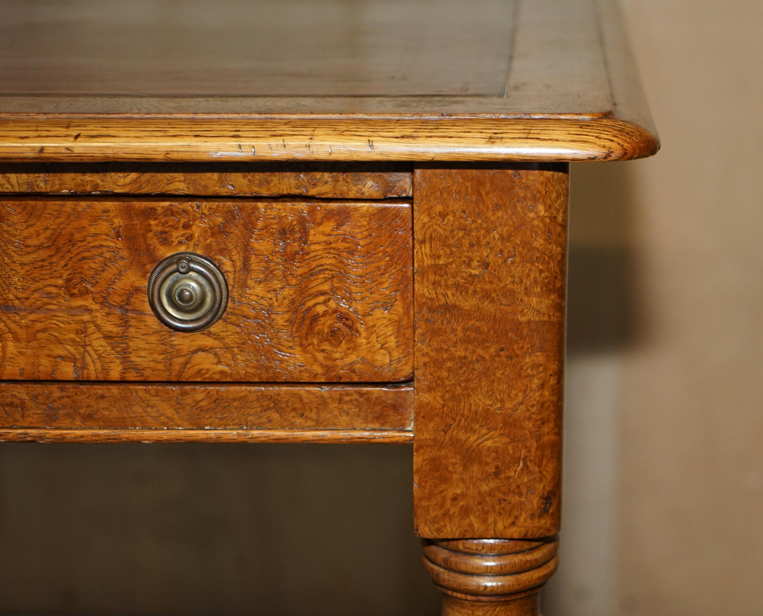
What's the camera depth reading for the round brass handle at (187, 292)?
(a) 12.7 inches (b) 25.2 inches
(b) 25.2 inches
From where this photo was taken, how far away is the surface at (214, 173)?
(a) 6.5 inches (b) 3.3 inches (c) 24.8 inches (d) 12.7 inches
(c) 24.8 inches
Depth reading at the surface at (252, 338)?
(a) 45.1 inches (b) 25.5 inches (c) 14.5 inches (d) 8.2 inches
(b) 25.5 inches
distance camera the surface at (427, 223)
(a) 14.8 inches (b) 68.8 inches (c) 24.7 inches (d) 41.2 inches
(c) 24.7 inches
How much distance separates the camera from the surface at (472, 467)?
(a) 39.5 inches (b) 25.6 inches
(b) 25.6 inches
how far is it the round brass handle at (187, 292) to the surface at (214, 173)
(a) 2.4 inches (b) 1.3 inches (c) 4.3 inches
(a) 2.4 inches
